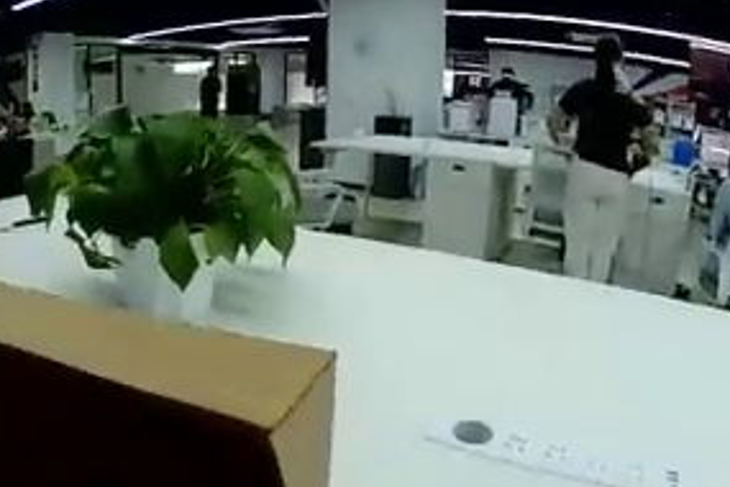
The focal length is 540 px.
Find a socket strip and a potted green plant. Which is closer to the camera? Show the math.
Socket strip: at (562, 452), depth ≈ 45.4 cm
Potted green plant: at (170, 196), depth ≈ 62.4 cm
Comparison: 45.4 < 62.4
Closer: socket strip
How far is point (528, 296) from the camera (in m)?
0.836
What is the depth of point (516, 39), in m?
4.956
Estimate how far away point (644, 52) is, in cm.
437.6
